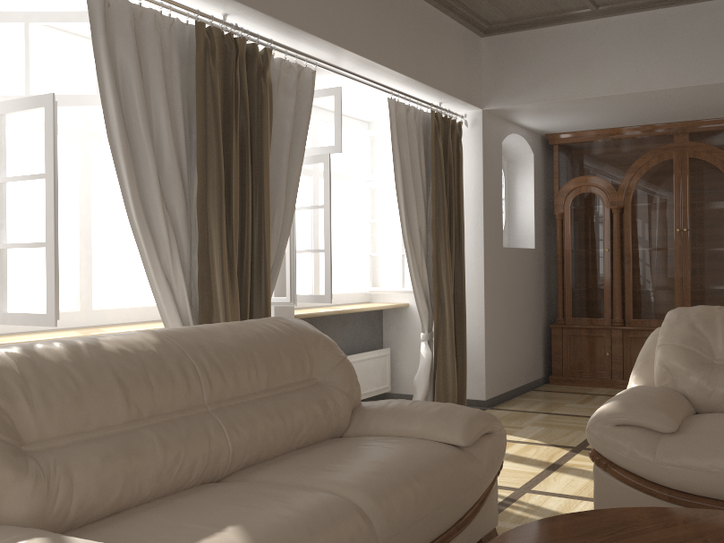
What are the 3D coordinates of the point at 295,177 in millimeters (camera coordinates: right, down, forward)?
(-353, -502, 4249)

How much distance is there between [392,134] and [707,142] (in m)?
3.04

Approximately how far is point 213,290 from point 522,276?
383 cm

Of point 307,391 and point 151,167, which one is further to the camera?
point 151,167

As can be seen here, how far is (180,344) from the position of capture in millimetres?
2578

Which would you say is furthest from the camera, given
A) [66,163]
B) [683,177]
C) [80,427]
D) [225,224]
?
[683,177]

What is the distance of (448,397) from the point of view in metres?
5.62

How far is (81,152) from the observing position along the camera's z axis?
409 cm

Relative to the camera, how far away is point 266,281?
3.86 metres

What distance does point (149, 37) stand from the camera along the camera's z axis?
11.1 ft

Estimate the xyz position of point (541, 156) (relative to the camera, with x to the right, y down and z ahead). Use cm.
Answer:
(167, -106, 731)

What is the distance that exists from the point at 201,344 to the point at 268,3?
6.22ft

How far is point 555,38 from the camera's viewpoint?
578cm

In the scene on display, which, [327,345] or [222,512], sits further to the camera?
[327,345]

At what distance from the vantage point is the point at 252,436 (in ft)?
8.42

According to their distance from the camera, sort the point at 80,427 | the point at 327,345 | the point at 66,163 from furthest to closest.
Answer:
the point at 66,163, the point at 327,345, the point at 80,427

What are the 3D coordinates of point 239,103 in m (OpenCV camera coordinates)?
(-0.58, -0.80, 3.78)

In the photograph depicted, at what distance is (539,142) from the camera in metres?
7.25

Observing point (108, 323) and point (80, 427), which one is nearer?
point (80, 427)

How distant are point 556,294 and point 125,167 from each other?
5293 millimetres

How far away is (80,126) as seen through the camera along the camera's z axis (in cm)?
409

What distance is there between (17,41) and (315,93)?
1792 millimetres

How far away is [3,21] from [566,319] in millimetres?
5292
